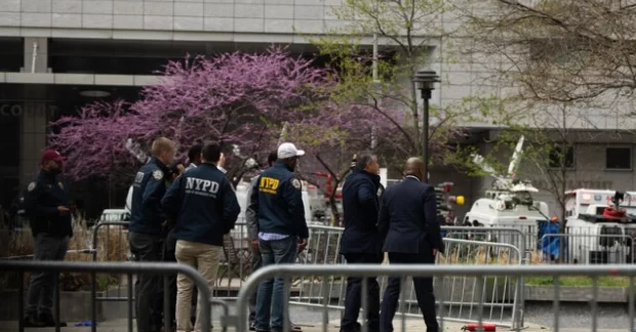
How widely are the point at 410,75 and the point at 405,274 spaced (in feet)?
79.0

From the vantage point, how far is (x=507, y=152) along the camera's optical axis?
4722 cm

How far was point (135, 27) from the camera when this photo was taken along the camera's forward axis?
47.9 metres

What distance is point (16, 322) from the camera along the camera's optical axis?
5935 millimetres

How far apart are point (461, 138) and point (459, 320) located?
2967 cm

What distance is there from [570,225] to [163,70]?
23.6 meters

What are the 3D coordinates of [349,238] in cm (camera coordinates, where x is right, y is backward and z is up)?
(30, -1156, -70)

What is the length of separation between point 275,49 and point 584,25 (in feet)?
83.2

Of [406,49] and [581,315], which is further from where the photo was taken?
[406,49]

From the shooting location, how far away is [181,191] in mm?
10808

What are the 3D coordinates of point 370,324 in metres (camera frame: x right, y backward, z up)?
(0.51, -11.53, -1.53)

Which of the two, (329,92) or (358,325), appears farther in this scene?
(329,92)

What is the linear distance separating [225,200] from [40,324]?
3853 millimetres

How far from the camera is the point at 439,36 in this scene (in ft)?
93.7

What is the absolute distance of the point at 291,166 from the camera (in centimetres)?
1191

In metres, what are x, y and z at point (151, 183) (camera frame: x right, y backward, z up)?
(-1.53, -11.06, -0.17)

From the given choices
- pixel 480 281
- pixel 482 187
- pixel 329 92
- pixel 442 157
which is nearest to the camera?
pixel 480 281

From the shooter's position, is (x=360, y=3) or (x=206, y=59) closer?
(x=360, y=3)

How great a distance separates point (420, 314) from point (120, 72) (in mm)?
38245

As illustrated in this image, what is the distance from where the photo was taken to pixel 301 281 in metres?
14.1

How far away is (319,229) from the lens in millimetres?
15505

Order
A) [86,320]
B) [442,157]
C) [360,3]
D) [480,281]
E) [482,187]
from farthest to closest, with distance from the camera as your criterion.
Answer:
[482,187] → [442,157] → [360,3] → [86,320] → [480,281]

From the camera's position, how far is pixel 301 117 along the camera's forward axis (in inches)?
1534
